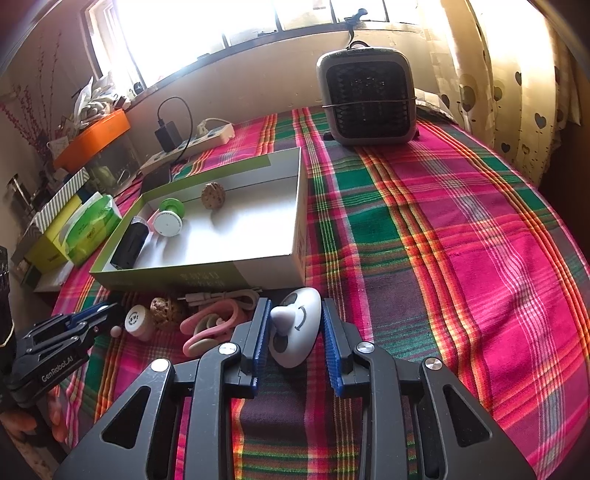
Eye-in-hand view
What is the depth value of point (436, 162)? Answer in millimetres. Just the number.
217
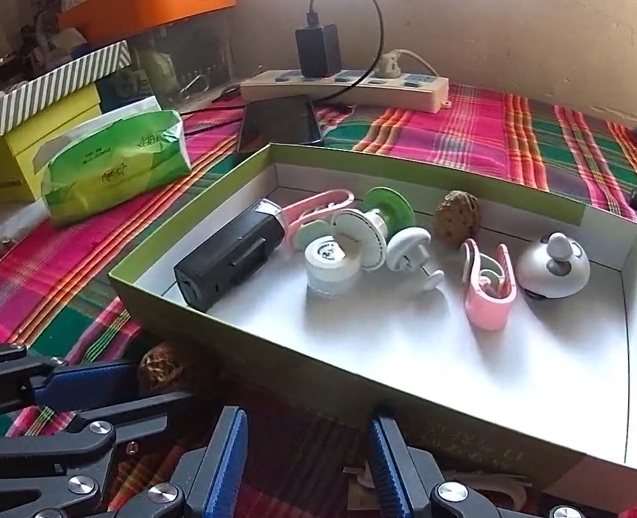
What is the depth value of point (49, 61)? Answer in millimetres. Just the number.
493
